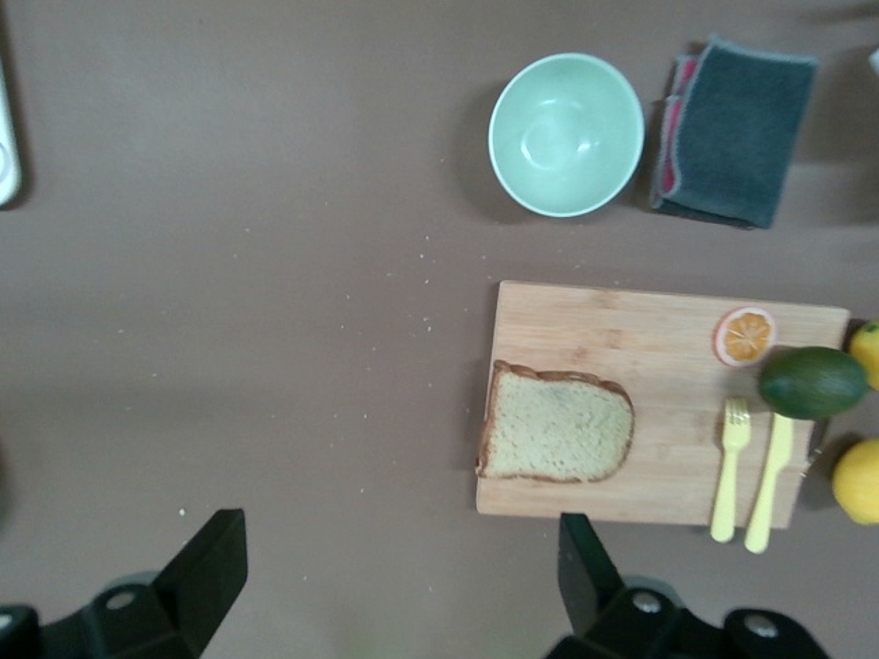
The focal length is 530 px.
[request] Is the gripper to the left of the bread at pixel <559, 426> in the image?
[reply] Yes
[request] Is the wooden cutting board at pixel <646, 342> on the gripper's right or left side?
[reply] Right
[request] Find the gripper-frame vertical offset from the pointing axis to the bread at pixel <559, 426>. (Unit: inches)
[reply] Down by 2.7 inches
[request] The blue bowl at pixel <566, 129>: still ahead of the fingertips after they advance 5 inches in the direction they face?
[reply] Yes
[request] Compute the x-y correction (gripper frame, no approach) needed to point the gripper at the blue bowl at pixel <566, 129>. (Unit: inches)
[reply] Right by 4.6 inches, up by 7.7 inches
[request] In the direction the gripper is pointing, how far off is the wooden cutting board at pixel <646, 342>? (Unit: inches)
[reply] 13.1 inches
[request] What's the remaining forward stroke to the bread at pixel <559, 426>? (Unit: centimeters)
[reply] 33.0 centimeters
